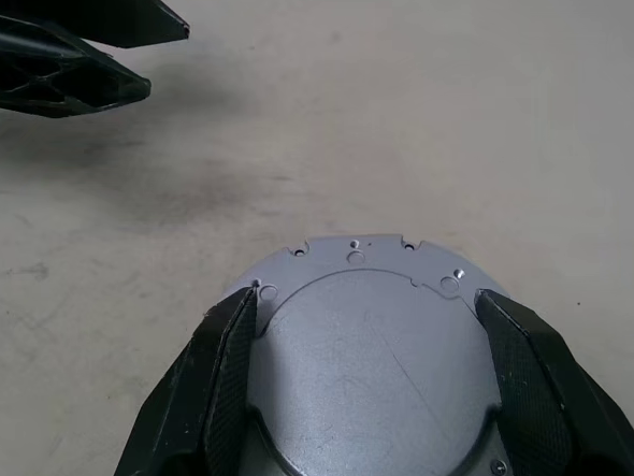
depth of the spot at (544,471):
6.8 centimetres
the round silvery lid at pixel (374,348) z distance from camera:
9.5 centimetres
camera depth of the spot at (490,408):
8.5 centimetres
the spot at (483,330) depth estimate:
9.8 centimetres
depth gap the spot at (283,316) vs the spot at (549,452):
3.6 centimetres
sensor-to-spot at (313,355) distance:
9.5 centimetres
